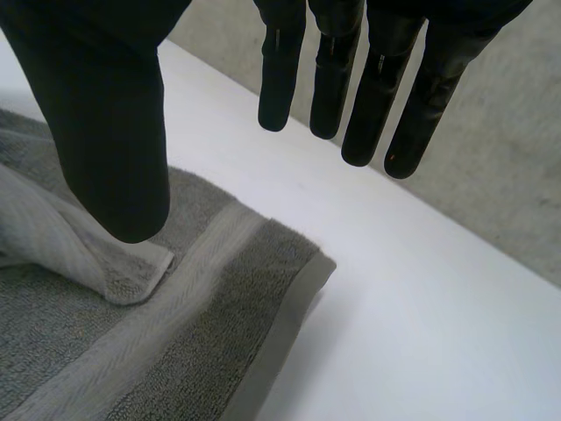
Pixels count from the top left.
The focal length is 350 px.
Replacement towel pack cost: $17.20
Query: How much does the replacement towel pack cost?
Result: The replacement towel pack costs $17.20.
Query: Checking: how far is the point at <196, 184> from my camera right now? Answer in cm.
Result: The depth of the point at <196, 184> is 29.4 centimetres.
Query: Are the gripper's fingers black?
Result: Yes, the fingers are black.
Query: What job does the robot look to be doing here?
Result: It looks like the robot is handling or folding a towel.
Query: If I'm looking through this camera, how far away is the point at <411, 364>? Answer in cm.
Result: Measured from the camera, the point at <411, 364> is 34.7 centimetres away.
Query: How far does the white table at <421, 333> lie from the point of view of this shot? Answer in cm.
Result: In this image, the depth of the white table at <421, 333> is roughly 38.3 centimetres.
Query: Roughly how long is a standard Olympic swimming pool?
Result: An Olympic swimming pool is 50 metres long.
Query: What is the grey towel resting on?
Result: The grey towel is resting on a white tabletop.
